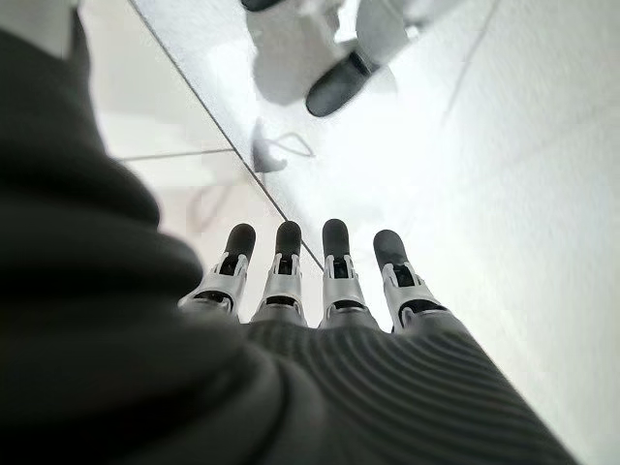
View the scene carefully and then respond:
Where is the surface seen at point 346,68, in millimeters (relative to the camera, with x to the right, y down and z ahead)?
(96, -264, 452)

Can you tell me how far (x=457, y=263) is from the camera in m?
0.562

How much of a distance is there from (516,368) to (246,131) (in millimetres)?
749

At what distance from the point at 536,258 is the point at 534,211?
0.093 meters

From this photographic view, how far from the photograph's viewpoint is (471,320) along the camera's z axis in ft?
1.941

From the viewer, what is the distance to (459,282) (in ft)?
1.878

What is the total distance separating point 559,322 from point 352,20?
696 millimetres

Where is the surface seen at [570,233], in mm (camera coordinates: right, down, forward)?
(523, -2, 519)

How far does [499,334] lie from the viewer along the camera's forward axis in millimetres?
593

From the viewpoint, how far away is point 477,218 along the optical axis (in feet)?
1.746

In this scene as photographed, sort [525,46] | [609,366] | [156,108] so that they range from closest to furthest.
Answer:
[156,108], [525,46], [609,366]

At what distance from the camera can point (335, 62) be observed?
1.584 ft

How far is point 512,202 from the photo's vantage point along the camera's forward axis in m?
0.516

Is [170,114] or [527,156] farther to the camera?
[527,156]

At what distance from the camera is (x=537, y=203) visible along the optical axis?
0.512 meters

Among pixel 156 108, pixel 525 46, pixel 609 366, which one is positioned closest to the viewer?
pixel 156 108

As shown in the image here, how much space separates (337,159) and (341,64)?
0.498 feet

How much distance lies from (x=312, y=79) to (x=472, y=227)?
1.306 feet

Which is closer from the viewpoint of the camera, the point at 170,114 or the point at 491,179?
the point at 170,114

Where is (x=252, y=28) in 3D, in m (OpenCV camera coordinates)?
(-0.056, -0.350, 0.485)

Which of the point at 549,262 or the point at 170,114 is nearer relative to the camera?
the point at 170,114

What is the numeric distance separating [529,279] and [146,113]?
2.297ft

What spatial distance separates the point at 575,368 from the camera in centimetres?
59.3
